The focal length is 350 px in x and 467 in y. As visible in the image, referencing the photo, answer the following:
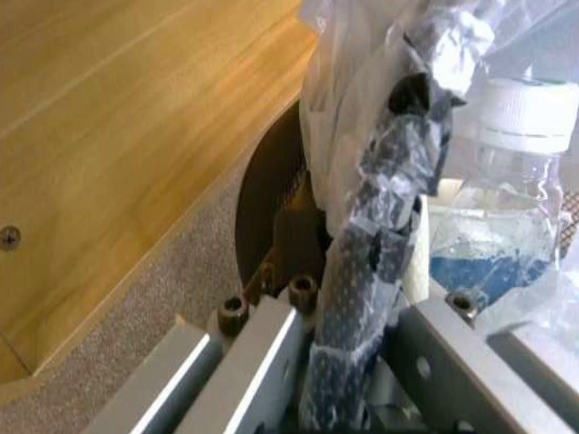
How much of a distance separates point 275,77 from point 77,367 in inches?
11.98

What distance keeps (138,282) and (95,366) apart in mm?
73

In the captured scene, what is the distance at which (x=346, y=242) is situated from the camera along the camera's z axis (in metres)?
0.072

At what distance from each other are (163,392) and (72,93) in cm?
31.1

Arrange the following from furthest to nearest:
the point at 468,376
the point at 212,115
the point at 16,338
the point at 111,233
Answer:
the point at 212,115, the point at 111,233, the point at 16,338, the point at 468,376

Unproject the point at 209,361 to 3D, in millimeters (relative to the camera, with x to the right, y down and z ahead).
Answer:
(-16, 22, 72)

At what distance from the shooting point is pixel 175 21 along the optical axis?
362 millimetres

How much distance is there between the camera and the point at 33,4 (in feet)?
0.999

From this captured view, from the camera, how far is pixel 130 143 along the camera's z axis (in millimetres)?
311

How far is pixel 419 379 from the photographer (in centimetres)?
7.6

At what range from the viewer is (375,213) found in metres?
0.071

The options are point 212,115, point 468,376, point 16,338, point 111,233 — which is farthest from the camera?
point 212,115

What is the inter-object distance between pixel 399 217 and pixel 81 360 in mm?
370

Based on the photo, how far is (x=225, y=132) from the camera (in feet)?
1.154

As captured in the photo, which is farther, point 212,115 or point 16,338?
point 212,115

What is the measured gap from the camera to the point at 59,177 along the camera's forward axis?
28.3 centimetres

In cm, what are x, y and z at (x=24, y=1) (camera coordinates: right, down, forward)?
(-23.7, -14.4, 30.2)

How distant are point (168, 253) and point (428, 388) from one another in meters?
0.365

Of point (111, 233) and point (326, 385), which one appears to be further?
point (111, 233)

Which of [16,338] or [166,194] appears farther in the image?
[166,194]

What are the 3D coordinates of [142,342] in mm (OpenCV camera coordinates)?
(-156, 99, 369)

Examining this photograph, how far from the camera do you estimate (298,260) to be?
0.100 meters

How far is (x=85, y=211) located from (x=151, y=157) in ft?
0.213
